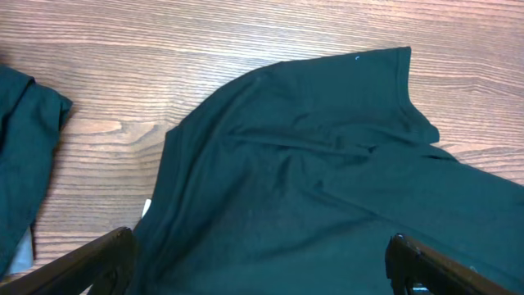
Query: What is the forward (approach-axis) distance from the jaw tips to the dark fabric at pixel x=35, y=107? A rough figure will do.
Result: It's 15cm.
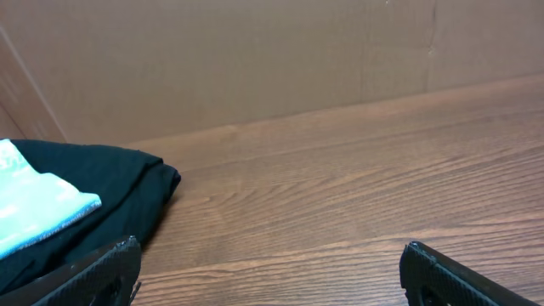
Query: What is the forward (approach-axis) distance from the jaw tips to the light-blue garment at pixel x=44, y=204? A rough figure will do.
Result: It's 16cm.
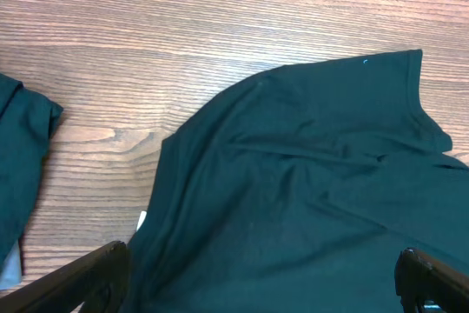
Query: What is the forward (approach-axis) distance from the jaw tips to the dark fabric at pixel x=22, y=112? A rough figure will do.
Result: It's 15cm.
